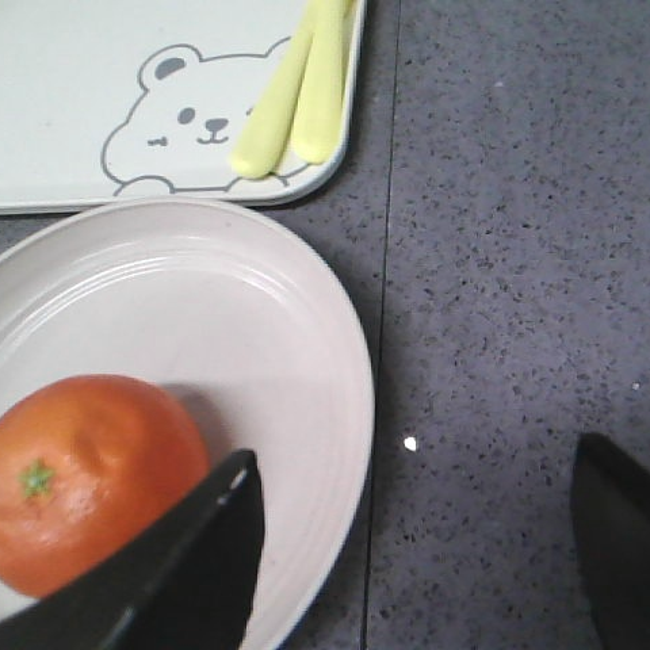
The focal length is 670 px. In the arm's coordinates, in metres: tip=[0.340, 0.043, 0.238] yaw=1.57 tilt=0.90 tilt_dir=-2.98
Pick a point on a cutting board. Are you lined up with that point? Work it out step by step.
Cutting board: at (115, 100)
Where the gripper would land if lowered vertically: (501, 588)
Error right in the image: about -0.178 m
Error up in the image: about 0.239 m
Image right, in the arm's axes = (cos(yaw), sin(yaw)) = (cos(1.57), sin(1.57)) = (0.001, 1.000)
Image up, in the arm's axes = (-sin(yaw), cos(yaw)) = (-1.000, 0.001)
Move = error right * image right + error up * image up = -0.178 * (0.001, 1.000) + 0.239 * (-1.000, 0.001) = (-0.239, -0.178) m
Goal = tip + move = (0.340, 0.043) + (-0.239, -0.178) = (0.101, -0.135) m
Length of the move = sqrt((-0.239)^2 + (-0.178)^2) = 0.298 m
Lined up (within 0.02 m)? 0.298 >= 0.02, so no
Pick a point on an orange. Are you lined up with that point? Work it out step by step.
Orange: at (95, 454)
Where the gripper would land if lowered vertically: (501, 588)
Error right in the image: about -0.110 m
Error up in the image: about 0.033 m
Image right, in the arm's axes = (cos(yaw), sin(yaw)) = (cos(1.57), sin(1.57)) = (0.001, 1.000)
Image up, in the arm's axes = (-sin(yaw), cos(yaw)) = (-1.000, 0.001)
Move = error right * image right + error up * image up = -0.110 * (0.001, 1.000) + 0.033 * (-1.000, 0.001) = (-0.033, -0.110) m
Goal = tip + move = (0.340, 0.043) + (-0.033, -0.110) = (0.307, -0.067) m
Length of the move = sqrt((-0.033)^2 + (-0.110)^2) = 0.115 m
Lined up (within 0.02 m)? 0.115 >= 0.02, so no
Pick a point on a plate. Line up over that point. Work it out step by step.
Plate: at (194, 297)
Where the gripper would land if lowered vertically: (501, 588)
Error right in the image: about -0.118 m
Error up in the image: about 0.117 m
Image right, in the arm's axes = (cos(yaw), sin(yaw)) = (cos(1.57), sin(1.57)) = (0.001, 1.000)
Image up, in the arm's axes = (-sin(yaw), cos(yaw)) = (-1.000, 0.001)
Move = error right * image right + error up * image up = -0.118 * (0.001, 1.000) + 0.117 * (-1.000, 0.001) = (-0.117, -0.118) m
Goal = tip + move = (0.340, 0.043) + (-0.117, -0.118) = (0.223, -0.075) m
Length of the move = sqrt((-0.117)^2 + (-0.118)^2) = 0.166 m
Already lined up (within 0.02 m)? 0.166 >= 0.02, so no
